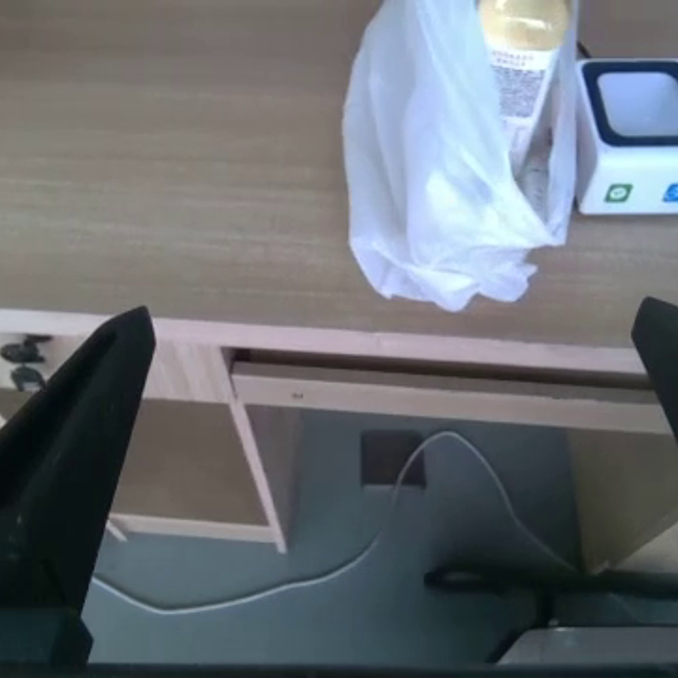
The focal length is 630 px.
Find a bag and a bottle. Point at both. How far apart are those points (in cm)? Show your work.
Bag: pixel (449, 226), depth ≈ 35.6 cm
Bottle: pixel (518, 55), depth ≈ 39.0 cm
Offset in the image plane ≈ 12.6 cm
Depth offset = 39.0 - 35.6 = 3.4 cm
Straight-line distance = √(offset in the image plane² + depth offset²) = √(12.6² + 3.4²) = 13.1 cm
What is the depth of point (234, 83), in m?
0.567
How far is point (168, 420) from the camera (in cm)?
102.1
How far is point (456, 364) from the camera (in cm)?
50.3
